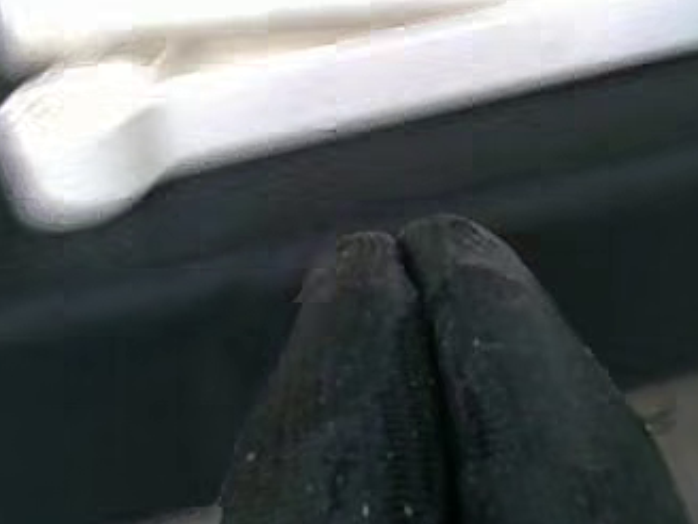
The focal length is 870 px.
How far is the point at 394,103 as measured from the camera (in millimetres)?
349

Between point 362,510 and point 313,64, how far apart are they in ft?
0.946

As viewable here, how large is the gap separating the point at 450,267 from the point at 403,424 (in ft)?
0.062

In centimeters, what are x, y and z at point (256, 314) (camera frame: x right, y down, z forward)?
(-3.1, 1.7, 29.9)

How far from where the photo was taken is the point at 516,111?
0.352 metres

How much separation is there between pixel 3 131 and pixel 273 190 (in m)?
0.101

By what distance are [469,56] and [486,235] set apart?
0.908 ft

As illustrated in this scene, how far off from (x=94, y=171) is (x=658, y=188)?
20.6 centimetres

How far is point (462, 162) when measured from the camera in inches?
12.87

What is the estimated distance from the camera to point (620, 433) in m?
0.065

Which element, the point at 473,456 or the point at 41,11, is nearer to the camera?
the point at 473,456

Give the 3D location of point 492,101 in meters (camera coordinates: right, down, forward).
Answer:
(0.061, -0.068, 0.361)

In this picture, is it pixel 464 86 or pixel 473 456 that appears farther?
pixel 464 86

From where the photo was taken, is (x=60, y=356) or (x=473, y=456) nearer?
(x=473, y=456)

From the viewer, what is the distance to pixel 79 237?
1.006 ft

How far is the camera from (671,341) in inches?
14.16

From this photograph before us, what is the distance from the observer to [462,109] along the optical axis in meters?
0.357

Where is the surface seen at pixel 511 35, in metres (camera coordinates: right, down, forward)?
(0.067, -0.094, 0.351)

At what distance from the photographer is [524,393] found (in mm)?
66

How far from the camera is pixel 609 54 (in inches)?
14.44

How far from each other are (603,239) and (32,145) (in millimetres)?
209
